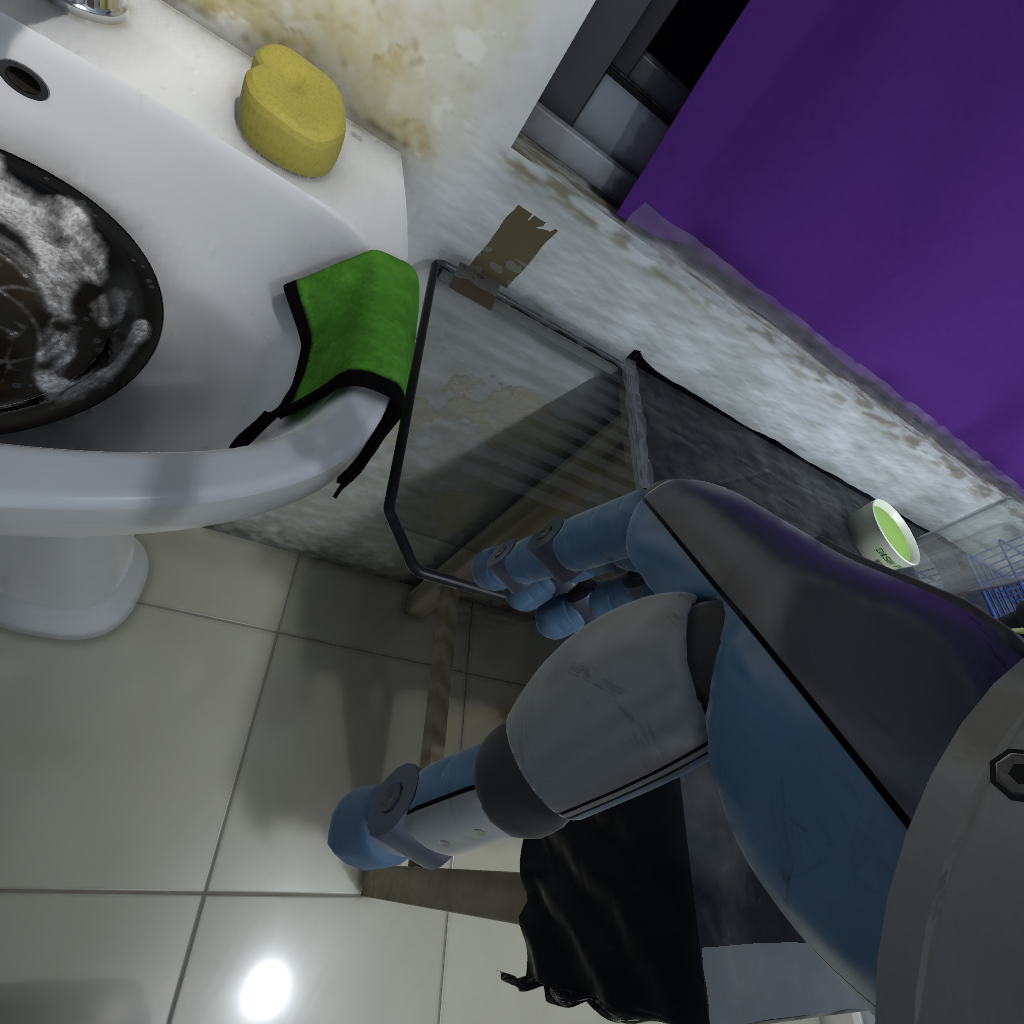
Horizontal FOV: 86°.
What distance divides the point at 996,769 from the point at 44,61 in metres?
0.522

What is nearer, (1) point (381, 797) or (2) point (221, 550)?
(1) point (381, 797)

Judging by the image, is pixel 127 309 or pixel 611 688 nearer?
pixel 611 688

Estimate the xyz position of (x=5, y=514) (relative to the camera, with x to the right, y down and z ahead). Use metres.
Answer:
(-0.205, 0.001, 0.222)

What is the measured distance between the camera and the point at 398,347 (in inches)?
14.01

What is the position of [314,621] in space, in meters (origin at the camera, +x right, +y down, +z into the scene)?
(-0.387, 0.215, 1.076)

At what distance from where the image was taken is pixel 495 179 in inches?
19.51

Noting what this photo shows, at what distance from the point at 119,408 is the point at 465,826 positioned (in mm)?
413

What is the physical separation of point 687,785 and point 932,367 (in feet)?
1.929

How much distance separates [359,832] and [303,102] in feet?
1.492

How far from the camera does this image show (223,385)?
16.23 inches

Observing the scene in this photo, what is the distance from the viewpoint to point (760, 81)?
0.436 metres

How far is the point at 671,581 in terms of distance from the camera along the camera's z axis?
0.307ft

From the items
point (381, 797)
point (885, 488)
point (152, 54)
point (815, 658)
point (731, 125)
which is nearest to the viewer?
point (815, 658)

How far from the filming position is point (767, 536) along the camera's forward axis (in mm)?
85

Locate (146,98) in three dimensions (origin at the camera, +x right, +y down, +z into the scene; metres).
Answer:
(-0.232, -0.263, 0.349)

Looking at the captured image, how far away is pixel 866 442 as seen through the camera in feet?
2.539

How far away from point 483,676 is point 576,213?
0.967m

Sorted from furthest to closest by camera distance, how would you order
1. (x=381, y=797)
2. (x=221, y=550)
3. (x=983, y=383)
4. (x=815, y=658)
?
1. (x=221, y=550)
2. (x=983, y=383)
3. (x=381, y=797)
4. (x=815, y=658)

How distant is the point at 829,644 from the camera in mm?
62

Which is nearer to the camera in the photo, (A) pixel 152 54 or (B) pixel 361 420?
(B) pixel 361 420

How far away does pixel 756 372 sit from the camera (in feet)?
2.211

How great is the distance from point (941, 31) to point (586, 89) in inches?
10.29
